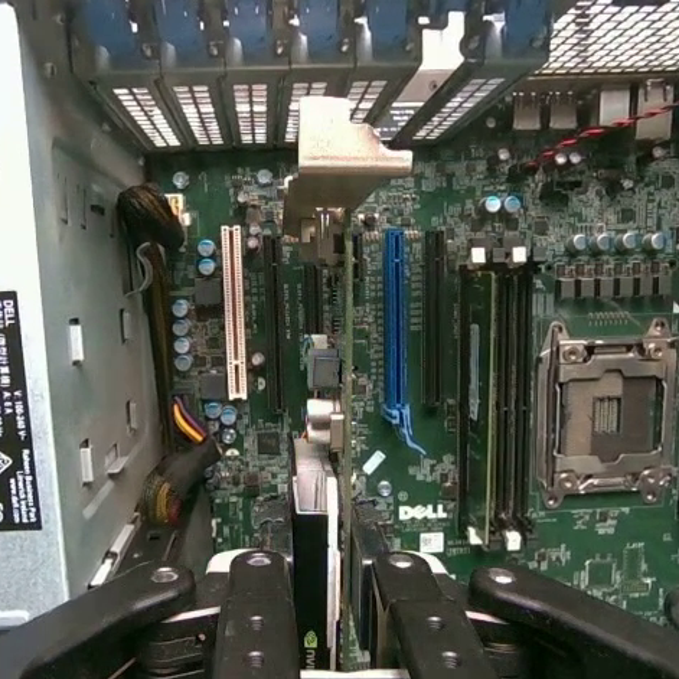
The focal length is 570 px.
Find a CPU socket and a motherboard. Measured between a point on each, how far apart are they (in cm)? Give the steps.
CPU socket: at (606, 389), depth ≈ 30.0 cm
Motherboard: at (544, 424), depth ≈ 30.2 cm
Offset in the image plane ≈ 3.7 cm
Depth offset = 30.2 − 30.0 = 0.2 cm
Total distance = √(offset in the image plane² + depth offset²) = √(3.7² + 0.2²) = 3.7 cm
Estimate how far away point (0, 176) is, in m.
0.141
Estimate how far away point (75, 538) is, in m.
0.164
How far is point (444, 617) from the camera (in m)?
0.090
